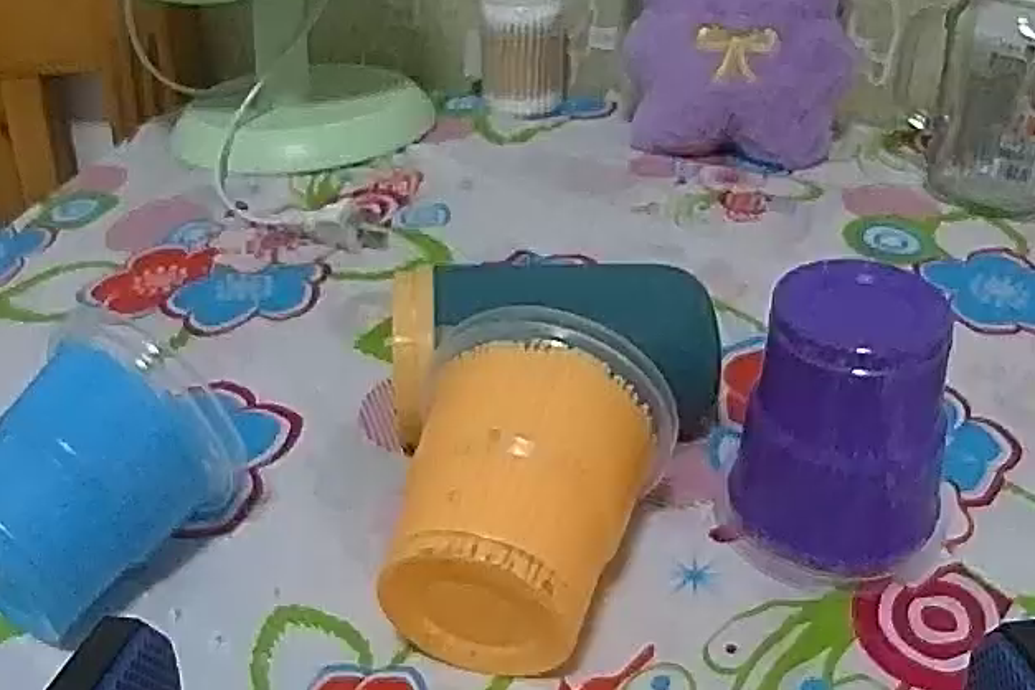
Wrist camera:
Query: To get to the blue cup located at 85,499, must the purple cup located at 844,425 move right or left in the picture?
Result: Left
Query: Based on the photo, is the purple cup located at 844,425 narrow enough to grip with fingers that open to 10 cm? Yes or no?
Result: Yes
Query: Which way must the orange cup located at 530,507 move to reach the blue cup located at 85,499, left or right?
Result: Left
